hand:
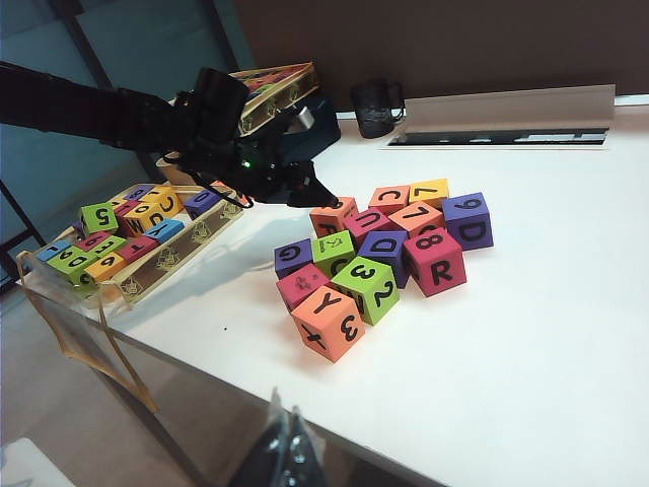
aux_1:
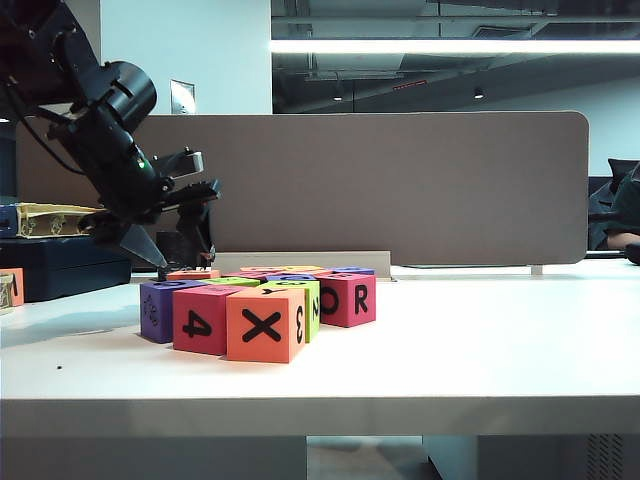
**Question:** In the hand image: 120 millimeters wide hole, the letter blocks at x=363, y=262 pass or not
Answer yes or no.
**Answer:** Yes.

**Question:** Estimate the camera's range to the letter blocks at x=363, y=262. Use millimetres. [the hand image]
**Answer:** Measured from the camera, the letter blocks at x=363, y=262 is 528 millimeters away.

